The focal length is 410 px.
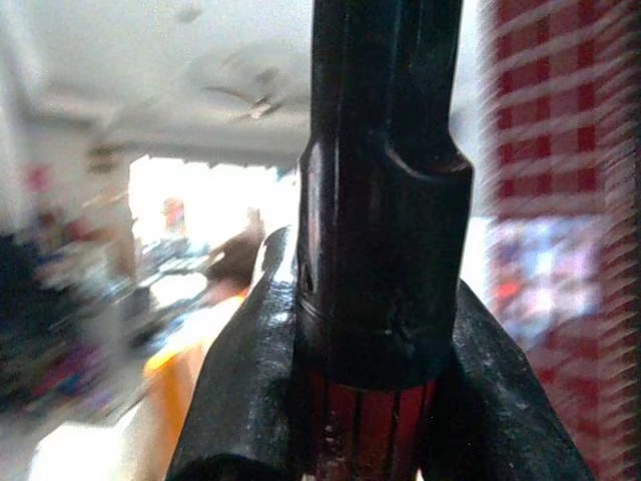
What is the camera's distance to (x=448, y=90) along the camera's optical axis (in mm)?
63

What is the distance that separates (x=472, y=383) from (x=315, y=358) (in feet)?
0.073

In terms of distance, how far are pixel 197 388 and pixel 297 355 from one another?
0.015 meters

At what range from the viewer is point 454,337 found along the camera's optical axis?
0.203 ft

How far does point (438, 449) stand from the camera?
0.197 feet

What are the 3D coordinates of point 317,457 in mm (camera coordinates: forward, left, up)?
(64, 1, -35)

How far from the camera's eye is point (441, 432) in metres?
0.060

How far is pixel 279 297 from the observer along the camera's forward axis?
2.57 inches

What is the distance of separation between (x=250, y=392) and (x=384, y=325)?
2.0cm

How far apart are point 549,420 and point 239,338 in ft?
0.147

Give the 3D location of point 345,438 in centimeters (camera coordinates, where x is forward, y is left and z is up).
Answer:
(6.2, -0.4, -3.1)

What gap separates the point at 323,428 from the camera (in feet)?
0.205

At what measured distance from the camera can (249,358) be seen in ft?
0.186

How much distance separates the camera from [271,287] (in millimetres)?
67

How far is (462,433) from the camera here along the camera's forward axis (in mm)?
57

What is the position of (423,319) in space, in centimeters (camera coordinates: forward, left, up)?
(5.6, -1.4, -1.1)
